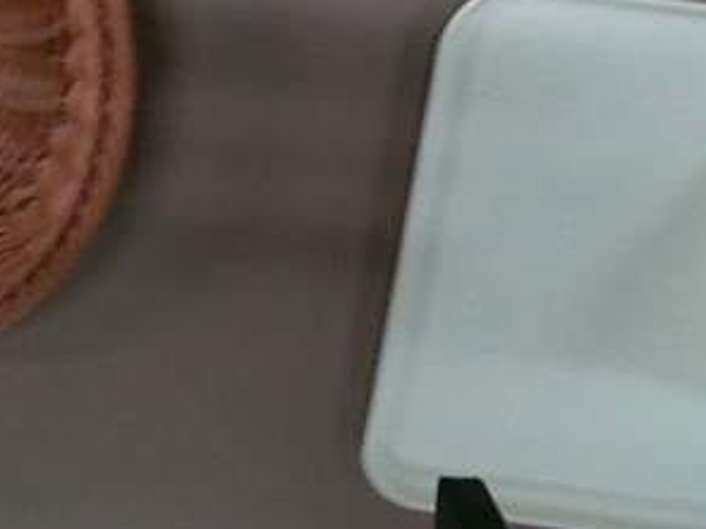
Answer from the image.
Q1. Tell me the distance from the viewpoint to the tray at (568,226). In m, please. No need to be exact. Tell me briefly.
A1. From where the picture was taken, the tray at (568,226) is about 0.44 meters away.

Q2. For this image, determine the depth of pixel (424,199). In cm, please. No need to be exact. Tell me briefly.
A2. Pixel (424,199) appears at a camera distance of 43 centimeters.

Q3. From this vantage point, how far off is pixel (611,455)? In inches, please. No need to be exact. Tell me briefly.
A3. From where the picture was taken, pixel (611,455) is about 19 inches away.

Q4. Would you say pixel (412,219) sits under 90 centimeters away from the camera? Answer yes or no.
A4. Yes

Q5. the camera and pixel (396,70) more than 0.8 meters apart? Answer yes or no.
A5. No

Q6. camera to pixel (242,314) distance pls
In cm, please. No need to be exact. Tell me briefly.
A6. Pixel (242,314) sits 45 centimeters from the camera.

